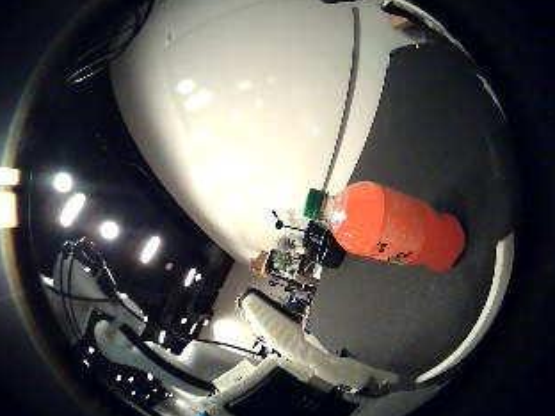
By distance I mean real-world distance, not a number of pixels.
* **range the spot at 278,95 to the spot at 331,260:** 87.2 centimetres.
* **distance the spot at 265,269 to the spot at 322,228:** 166.6 centimetres.
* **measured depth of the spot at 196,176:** 160.1 centimetres.
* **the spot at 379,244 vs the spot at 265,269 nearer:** The spot at 379,244.
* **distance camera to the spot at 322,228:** 141.5 centimetres.
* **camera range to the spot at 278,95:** 58.7 centimetres.
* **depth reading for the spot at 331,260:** 55.8 centimetres.
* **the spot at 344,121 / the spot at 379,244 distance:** 76.4 centimetres.
